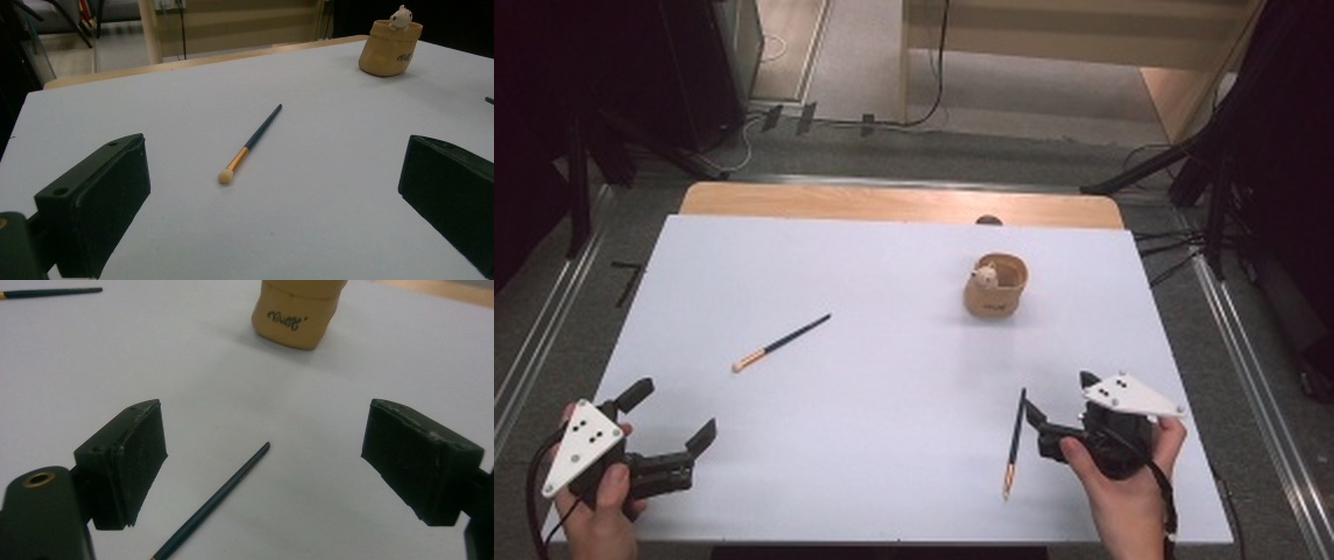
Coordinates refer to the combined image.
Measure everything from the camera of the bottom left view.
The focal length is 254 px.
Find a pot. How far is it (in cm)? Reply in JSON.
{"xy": [297, 310], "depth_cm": 22.9}
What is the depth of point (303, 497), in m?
0.178
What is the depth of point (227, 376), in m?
0.243
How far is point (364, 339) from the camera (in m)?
0.280
